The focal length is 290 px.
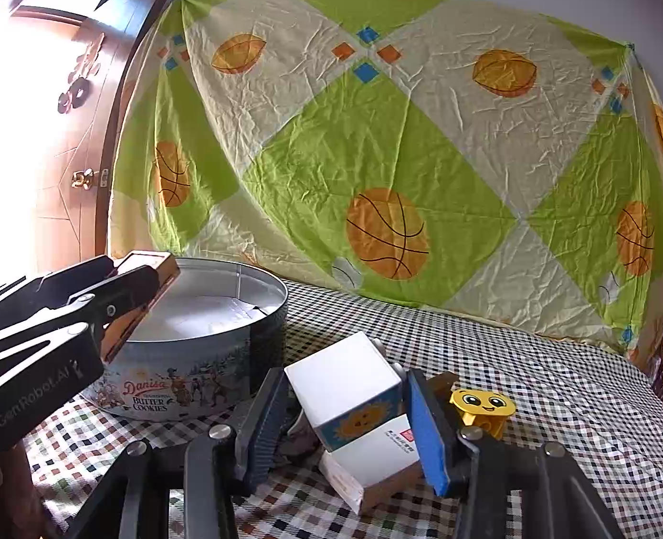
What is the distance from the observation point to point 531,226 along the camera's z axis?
0.437m

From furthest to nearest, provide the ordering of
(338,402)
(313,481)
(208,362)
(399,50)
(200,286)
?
(399,50) > (200,286) > (208,362) > (313,481) > (338,402)

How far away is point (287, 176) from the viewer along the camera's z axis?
0.535 m

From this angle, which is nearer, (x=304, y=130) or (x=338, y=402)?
(x=338, y=402)

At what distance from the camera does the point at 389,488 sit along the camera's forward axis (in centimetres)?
13.3

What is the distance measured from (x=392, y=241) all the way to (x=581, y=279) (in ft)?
1.282

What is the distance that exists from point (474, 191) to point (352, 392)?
0.467 m

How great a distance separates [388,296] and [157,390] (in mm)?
447

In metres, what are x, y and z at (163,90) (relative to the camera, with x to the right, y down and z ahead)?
(-0.432, -0.474, 0.563)

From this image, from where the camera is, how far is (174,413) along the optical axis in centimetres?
17.2

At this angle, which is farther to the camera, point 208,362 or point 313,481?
point 208,362

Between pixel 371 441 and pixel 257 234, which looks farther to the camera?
pixel 257 234

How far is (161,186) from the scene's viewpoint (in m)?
0.594

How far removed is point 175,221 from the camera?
60.3 centimetres

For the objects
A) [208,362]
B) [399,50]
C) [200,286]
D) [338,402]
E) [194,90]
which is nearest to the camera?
[338,402]

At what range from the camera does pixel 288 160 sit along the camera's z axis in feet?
1.733

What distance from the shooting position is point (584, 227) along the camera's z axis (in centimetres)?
40.2

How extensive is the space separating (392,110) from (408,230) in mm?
224

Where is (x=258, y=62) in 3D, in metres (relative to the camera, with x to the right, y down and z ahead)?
(-0.160, -0.452, 0.505)

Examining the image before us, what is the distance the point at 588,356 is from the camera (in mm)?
360

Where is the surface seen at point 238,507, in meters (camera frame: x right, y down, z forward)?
(-0.052, 0.125, 0.113)

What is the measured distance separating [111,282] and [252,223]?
0.501 m

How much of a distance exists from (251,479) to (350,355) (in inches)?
2.53
